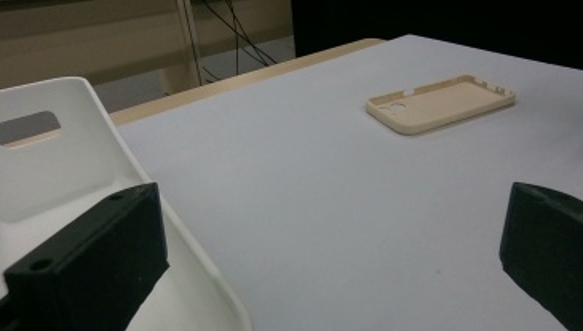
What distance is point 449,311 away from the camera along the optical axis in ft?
0.635

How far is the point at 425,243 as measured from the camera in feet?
0.777

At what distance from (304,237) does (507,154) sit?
0.722 feet

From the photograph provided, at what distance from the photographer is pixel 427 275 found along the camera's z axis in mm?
214

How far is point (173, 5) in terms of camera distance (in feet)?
5.014

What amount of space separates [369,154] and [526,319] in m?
0.185

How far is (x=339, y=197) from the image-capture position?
28.3 centimetres

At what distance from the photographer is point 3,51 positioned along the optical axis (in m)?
1.275

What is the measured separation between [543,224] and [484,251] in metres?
0.179

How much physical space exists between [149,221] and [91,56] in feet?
5.351

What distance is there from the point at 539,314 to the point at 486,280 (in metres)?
0.031

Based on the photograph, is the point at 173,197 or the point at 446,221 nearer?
the point at 446,221

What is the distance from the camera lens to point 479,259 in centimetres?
22.2

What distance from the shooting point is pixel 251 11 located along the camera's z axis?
5.702 feet

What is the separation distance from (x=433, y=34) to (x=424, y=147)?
3.181 ft

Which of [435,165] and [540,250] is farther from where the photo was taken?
[435,165]

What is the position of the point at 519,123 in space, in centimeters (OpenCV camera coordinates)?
(24.9, -4.5, 36.6)

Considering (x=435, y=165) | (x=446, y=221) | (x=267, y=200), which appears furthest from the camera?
(x=435, y=165)

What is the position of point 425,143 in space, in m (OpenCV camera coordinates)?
(0.136, -0.023, 0.347)

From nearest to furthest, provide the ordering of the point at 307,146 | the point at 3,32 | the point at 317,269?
the point at 317,269, the point at 307,146, the point at 3,32

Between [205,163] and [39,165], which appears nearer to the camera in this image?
[39,165]

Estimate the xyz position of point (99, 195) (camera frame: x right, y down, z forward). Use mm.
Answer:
(-163, 26, 300)

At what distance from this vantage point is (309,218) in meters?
0.264
